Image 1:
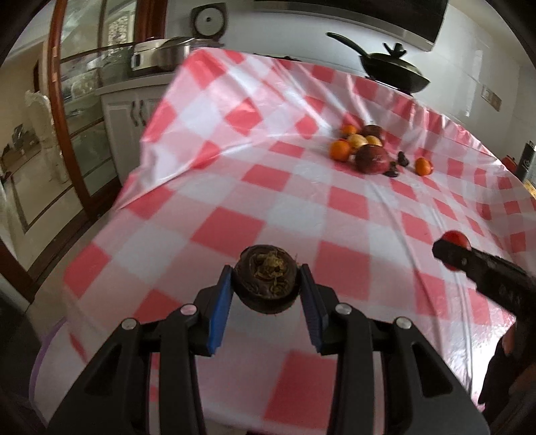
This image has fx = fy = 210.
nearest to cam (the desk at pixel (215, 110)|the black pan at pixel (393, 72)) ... The desk
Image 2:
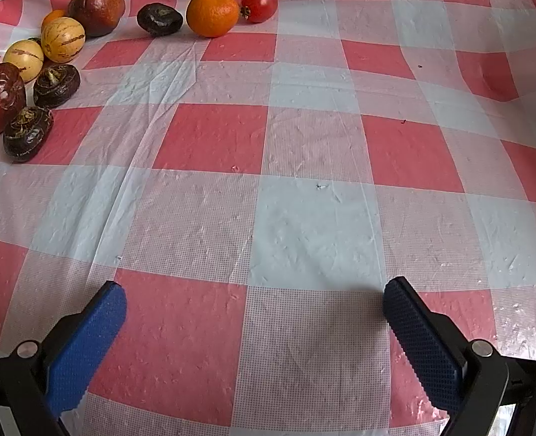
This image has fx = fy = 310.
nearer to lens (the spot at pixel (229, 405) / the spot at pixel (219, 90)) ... The spot at pixel (229, 405)
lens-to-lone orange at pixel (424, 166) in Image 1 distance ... 37.5 cm
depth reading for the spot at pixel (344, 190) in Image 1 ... 27.9 cm
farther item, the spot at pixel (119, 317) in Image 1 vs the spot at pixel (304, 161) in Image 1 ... The spot at pixel (304, 161) in Image 1
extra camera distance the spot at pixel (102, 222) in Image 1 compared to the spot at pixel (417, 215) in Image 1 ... 79.8 cm
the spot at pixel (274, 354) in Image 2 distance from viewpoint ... 10.6 cm
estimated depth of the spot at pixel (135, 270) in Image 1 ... 14.9 cm
